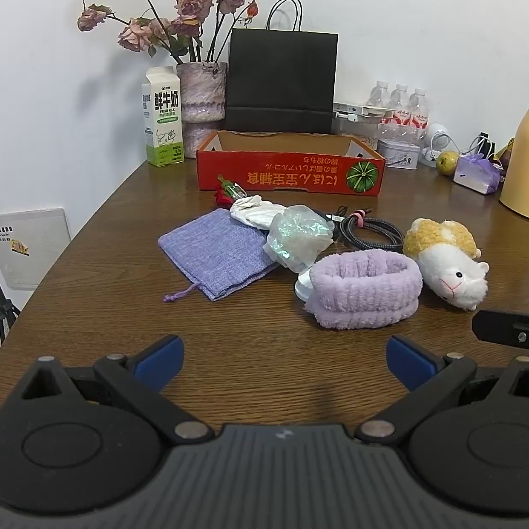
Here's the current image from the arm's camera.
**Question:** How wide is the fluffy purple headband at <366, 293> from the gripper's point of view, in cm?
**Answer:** Something like 6.5 cm.

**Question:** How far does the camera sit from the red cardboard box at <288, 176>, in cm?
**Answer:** Close to 52.3 cm.

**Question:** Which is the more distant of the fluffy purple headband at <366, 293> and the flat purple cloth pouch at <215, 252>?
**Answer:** The flat purple cloth pouch is further.

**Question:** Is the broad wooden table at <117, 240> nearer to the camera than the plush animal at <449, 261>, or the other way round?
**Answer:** The plush animal is nearer the lens.

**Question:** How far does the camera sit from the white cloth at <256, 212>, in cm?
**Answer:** 35.4 cm from the camera.

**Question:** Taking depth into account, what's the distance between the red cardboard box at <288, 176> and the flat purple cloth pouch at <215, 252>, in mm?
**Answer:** Roughly 249 mm in a straight line.

